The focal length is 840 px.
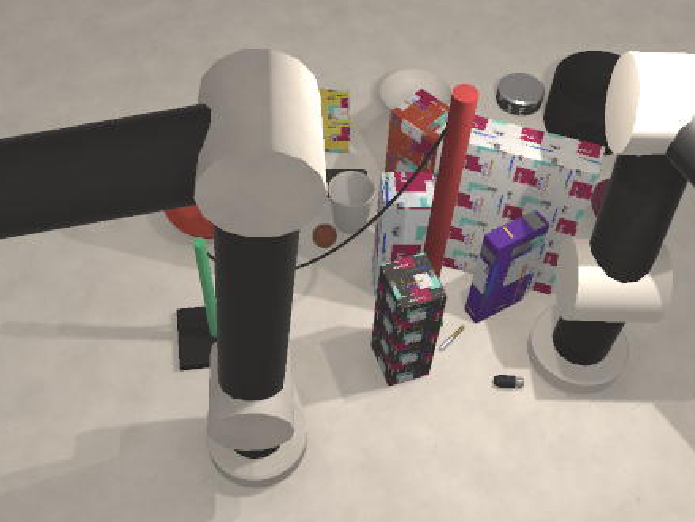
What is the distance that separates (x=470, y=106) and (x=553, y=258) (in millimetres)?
399

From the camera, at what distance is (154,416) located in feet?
3.868

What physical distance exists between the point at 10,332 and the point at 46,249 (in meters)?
0.161

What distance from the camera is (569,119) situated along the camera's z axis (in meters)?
1.475

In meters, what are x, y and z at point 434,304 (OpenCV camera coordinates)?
(0.111, 0.056, 1.076)

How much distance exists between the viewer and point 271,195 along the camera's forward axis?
0.665 m

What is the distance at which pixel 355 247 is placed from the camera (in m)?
1.373

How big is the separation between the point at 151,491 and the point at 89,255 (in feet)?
1.380

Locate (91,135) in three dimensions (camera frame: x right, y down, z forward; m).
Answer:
(-0.201, -0.098, 0.664)

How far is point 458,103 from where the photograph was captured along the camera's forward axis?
93.8 cm

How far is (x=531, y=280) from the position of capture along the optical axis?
131.6 cm

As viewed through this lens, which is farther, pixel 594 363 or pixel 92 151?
pixel 594 363

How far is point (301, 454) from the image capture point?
1126 mm

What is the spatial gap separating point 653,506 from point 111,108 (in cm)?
112.1

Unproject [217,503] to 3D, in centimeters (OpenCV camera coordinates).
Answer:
(-17.3, 32.4, 110.6)

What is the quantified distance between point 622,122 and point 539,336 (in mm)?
409

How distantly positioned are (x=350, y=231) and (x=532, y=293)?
0.308 metres

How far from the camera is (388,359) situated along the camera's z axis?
1.180 m

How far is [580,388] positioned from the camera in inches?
47.51
